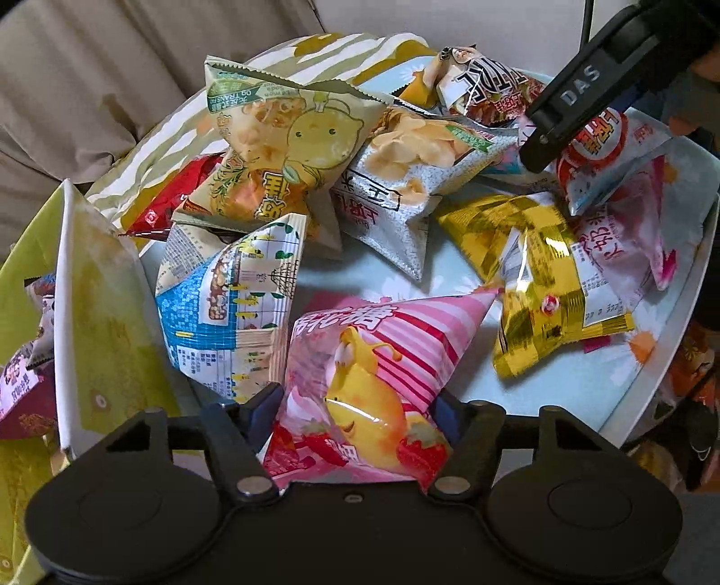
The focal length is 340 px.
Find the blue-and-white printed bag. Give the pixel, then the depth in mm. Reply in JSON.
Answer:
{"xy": [234, 306], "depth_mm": 156}

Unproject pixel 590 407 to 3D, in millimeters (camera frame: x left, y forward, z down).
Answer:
(-130, 144, 52)

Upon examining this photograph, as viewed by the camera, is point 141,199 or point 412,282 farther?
point 141,199

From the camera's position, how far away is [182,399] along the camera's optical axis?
19.2 cm

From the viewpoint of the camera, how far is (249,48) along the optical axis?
3.331ft

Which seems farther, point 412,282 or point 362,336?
point 412,282

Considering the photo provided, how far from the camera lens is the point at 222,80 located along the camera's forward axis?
0.141m

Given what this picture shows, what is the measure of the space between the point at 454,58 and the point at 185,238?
23.5cm

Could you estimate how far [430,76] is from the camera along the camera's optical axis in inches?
8.52

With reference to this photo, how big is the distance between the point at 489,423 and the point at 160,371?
0.191 metres

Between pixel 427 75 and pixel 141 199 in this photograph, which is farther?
pixel 141 199

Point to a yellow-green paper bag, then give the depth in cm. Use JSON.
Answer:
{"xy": [98, 293], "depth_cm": 16.8}

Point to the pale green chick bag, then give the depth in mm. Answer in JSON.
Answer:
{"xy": [287, 148], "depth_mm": 156}

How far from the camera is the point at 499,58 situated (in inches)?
26.21

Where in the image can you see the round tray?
(675, 343)

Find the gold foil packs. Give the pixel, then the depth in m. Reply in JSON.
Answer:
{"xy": [544, 293], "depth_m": 0.143}

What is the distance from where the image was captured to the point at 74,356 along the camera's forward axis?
11.1 cm

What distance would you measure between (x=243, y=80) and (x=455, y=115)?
131 mm

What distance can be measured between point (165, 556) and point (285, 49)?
127.5 centimetres

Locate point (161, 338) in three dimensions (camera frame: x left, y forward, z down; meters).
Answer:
(0.145, 0.224, 0.020)

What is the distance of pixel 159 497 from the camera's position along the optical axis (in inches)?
1.98

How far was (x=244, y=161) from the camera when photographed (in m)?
0.153
